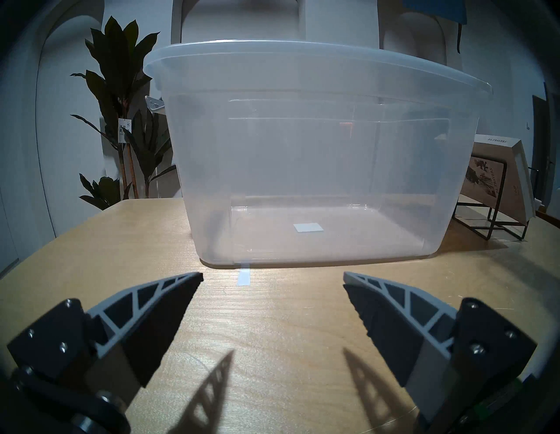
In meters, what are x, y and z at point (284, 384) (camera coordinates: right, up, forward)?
(0.006, -0.113, 0.129)

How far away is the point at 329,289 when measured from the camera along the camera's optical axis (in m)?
0.22

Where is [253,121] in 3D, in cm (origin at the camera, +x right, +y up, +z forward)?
(-2.0, 8.7, 19.3)

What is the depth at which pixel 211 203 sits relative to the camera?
225mm

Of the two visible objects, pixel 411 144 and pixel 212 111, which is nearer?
pixel 212 111

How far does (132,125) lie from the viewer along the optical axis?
1.04 metres

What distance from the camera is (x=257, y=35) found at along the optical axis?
49.43 inches

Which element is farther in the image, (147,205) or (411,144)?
(147,205)

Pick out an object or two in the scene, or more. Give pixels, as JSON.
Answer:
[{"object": "white book", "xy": [496, 177]}, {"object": "black wire rack", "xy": [500, 223]}]

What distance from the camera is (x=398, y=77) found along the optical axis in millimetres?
177

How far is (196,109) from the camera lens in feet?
0.61

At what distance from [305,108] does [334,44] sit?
58 mm

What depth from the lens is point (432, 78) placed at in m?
0.18

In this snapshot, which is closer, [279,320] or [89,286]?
[279,320]

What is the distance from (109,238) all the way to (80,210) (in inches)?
58.46

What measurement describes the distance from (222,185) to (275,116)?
0.09 metres

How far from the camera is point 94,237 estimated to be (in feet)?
1.09

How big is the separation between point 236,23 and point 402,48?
4.038 ft
